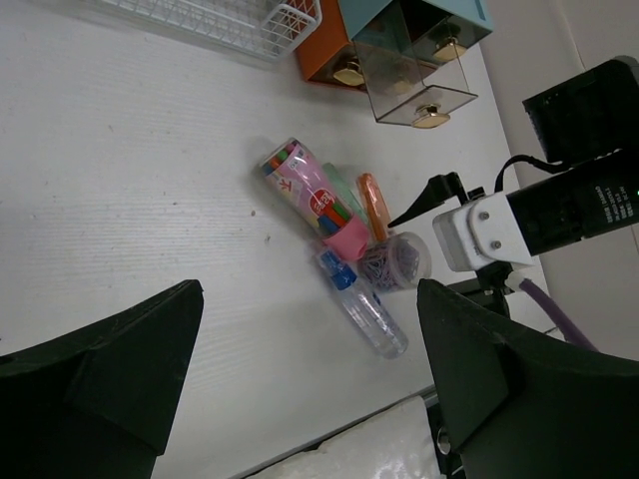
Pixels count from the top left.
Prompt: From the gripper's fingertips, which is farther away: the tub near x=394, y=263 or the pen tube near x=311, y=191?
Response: tub

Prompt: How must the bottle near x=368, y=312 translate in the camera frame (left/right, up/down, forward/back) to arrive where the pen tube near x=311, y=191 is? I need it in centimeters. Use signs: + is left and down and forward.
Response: (+5.6, -11.6, -2.7)

